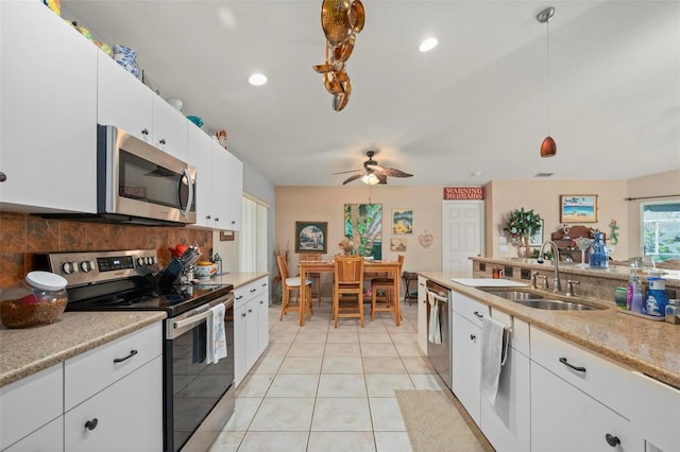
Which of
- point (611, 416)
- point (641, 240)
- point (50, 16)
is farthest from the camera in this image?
point (641, 240)

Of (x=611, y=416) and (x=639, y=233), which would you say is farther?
(x=639, y=233)

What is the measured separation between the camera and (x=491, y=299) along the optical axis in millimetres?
1637

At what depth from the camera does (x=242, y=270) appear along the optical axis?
429 cm

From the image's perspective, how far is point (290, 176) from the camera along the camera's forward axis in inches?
204

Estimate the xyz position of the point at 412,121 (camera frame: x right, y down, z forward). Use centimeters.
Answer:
(82, -118, 316)

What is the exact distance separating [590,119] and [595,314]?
3.17 meters

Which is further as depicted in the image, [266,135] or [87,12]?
[266,135]

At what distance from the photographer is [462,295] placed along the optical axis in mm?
1991

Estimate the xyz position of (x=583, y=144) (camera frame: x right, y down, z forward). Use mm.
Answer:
(3498, -1166, 4027)

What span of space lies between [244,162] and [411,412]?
3634mm

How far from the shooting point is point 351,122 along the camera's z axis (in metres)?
3.14

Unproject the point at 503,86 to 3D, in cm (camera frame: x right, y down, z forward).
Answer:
(149, -128, 257)

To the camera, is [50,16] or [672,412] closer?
[672,412]

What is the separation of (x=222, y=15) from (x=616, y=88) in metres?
3.55

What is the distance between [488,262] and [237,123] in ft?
10.0

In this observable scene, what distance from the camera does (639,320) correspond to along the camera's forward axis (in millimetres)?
1192

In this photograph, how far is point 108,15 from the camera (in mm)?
1576

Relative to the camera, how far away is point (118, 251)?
5.65 feet

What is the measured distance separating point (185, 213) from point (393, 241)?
4.47 m

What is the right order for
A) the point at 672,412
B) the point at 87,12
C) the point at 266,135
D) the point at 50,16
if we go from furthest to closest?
the point at 266,135 > the point at 87,12 > the point at 50,16 > the point at 672,412

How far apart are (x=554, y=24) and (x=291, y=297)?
531cm

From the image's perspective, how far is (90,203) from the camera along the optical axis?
122 centimetres
